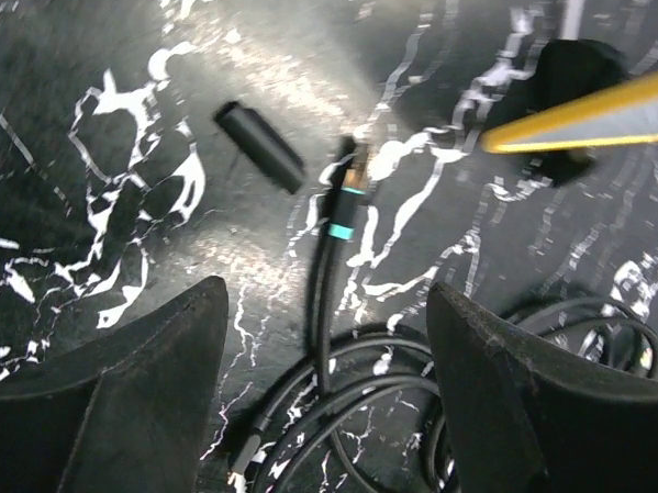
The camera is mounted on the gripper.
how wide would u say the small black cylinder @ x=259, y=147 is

Approximately 0.6 inches.

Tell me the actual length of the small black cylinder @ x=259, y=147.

Approximately 1.7 inches.

